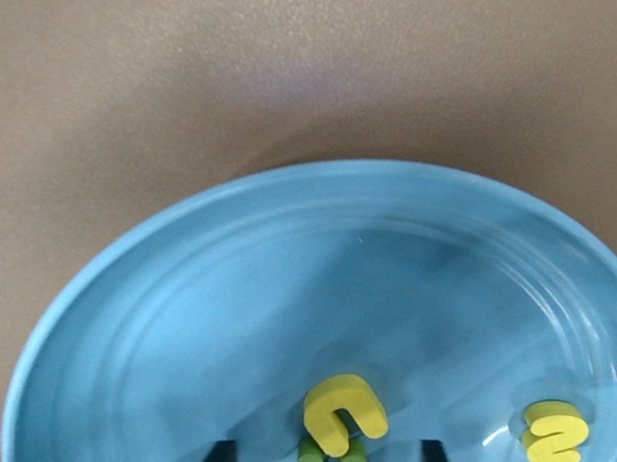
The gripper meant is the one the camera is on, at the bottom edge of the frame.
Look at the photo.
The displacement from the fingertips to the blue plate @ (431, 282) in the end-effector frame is 33 mm right, 66 mm up and 21 mm back.
